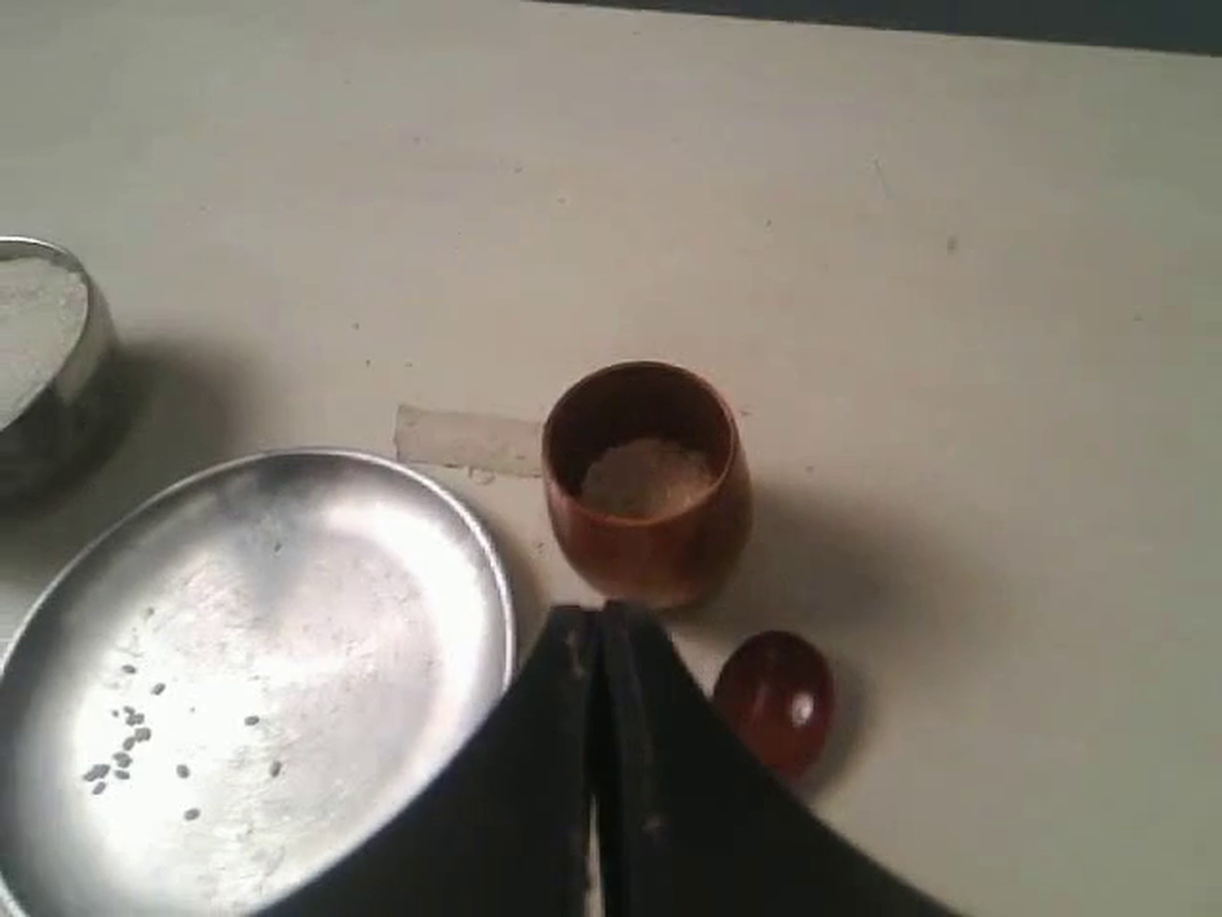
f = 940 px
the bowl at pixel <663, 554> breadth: 6.8 centimeters.
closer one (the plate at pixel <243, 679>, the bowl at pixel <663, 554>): The bowl.
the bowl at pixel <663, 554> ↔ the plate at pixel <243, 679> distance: 17.6 centimeters.
